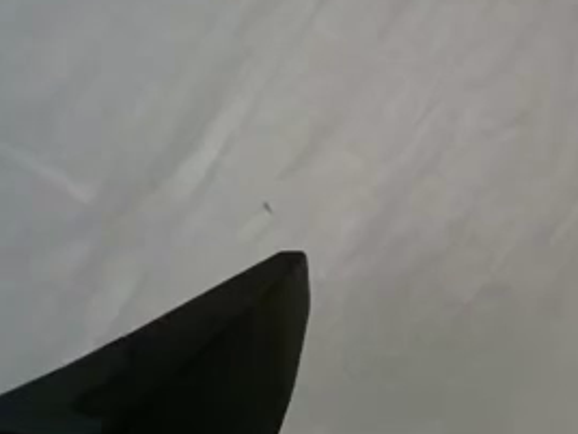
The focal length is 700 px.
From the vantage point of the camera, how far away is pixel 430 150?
25.0 centimetres

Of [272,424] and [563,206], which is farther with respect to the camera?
[563,206]

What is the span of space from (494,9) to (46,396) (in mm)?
223

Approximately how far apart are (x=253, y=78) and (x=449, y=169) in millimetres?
79

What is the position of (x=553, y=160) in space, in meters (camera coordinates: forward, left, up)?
(0.243, -0.096, 0.020)

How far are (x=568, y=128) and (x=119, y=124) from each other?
0.532 ft

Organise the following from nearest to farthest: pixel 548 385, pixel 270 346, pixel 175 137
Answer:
pixel 270 346
pixel 548 385
pixel 175 137

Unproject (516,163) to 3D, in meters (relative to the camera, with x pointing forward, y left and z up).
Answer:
(0.245, -0.083, 0.019)

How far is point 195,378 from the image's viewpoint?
7.6 cm

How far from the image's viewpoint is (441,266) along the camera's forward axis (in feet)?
0.812

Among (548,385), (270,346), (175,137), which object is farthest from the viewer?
(175,137)

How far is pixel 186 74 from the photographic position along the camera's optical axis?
26.4cm

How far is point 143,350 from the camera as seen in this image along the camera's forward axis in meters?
0.078

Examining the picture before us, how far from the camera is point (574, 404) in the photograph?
0.239 meters

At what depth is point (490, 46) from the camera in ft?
0.815

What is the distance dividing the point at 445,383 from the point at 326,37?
0.432ft

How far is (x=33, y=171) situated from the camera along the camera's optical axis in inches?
10.61

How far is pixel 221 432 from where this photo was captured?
0.082 metres

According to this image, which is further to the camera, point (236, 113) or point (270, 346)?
point (236, 113)

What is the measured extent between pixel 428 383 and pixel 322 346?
0.039 m

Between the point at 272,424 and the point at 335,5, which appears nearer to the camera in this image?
the point at 272,424

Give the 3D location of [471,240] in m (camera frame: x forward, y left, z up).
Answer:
(0.246, -0.065, -0.009)
